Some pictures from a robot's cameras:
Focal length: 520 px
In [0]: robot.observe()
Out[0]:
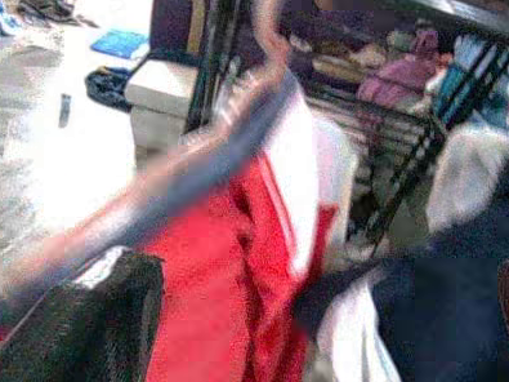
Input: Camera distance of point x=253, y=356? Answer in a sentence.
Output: Relative to the camera, point x=253, y=356 sits at a depth of 45.2 cm.
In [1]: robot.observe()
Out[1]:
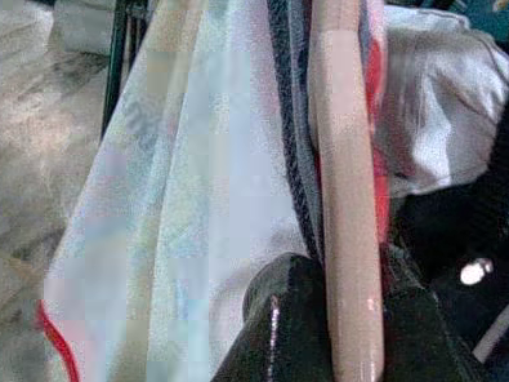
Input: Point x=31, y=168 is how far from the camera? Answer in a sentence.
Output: In this image, the depth of point x=31, y=168 is roughly 118.7 cm.
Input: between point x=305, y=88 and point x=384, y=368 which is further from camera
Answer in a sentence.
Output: Comparing point x=305, y=88 with point x=384, y=368, the object at greater depth is point x=305, y=88.
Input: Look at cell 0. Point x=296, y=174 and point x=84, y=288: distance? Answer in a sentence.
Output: The distance separating point x=296, y=174 and point x=84, y=288 is roughly 25.7 cm.
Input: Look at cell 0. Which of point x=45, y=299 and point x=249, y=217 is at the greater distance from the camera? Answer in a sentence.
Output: Of point x=45, y=299 and point x=249, y=217, the more distant from the viewpoint is point x=249, y=217.
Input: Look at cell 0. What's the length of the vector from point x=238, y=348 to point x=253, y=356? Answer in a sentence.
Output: Measured in 3D, the distance from point x=238, y=348 to point x=253, y=356 is 5.4 cm.
